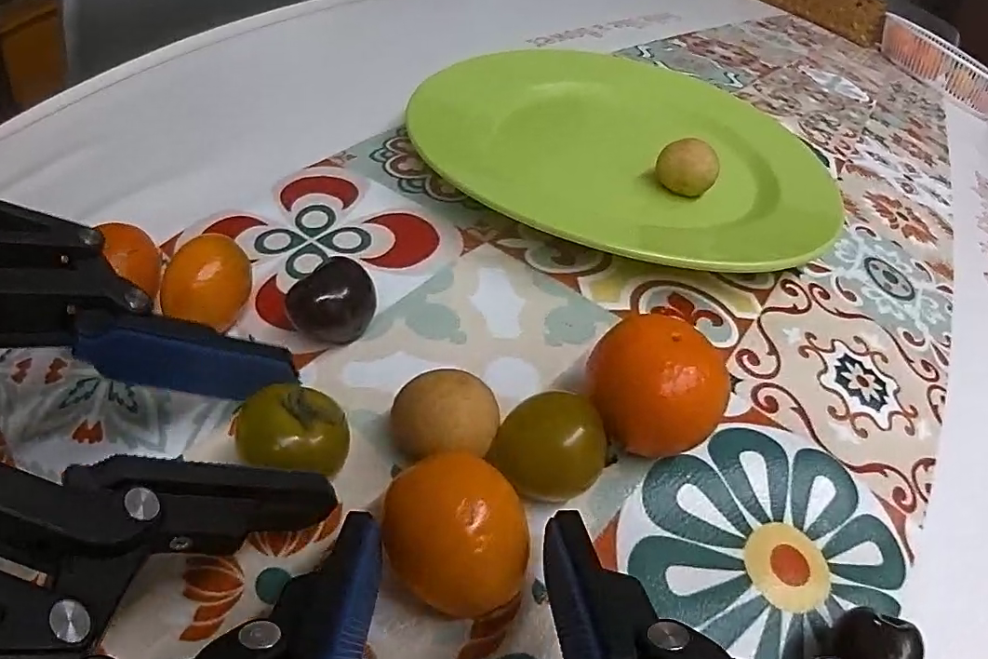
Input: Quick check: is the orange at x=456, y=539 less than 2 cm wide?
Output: no
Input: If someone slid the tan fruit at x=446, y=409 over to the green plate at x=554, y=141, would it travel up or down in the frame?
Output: up
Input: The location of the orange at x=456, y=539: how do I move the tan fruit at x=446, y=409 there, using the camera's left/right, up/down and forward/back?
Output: right by 0.3 cm, down by 2.3 cm, back by 3.1 cm
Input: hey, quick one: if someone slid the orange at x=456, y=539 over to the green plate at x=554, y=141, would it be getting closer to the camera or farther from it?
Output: farther
